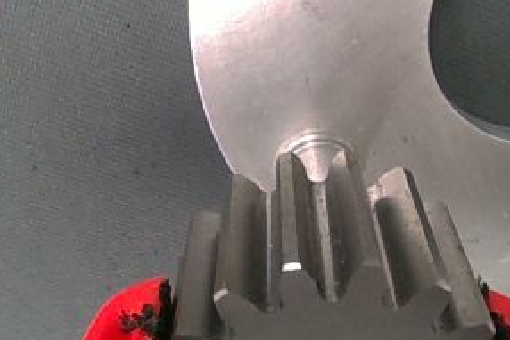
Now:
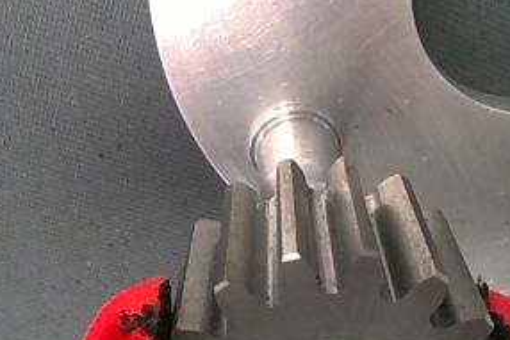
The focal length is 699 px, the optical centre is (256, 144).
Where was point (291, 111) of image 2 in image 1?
[315, 138]
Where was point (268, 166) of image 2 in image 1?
hidden
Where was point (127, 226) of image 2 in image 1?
[157, 238]
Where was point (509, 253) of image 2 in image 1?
out of view
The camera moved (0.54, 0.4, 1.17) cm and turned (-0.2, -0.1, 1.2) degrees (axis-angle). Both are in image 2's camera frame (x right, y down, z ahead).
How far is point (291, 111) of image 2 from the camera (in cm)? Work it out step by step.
In image 1: (315, 138)
Lens distortion: small
With the camera's turn undone = (315, 138) rotated by (0.2, 0.1, -1.2) degrees = (316, 134)
Shift in x = 316 - 291 = 25 px
Pixels from centre = 316 - 256 = 60 px
Depth = (focal length * move right - pixels from centre * move ahead) / shift = (699 * 0.54 - 60 * 1.17) / 25 = (377.46 - 70.2) / 25 = 307.26 / 25 = 12.3 cm
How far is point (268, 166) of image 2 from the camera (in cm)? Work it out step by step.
In image 1: hidden, so can't triangulate
Estimated depth ≈ 12.5 cm
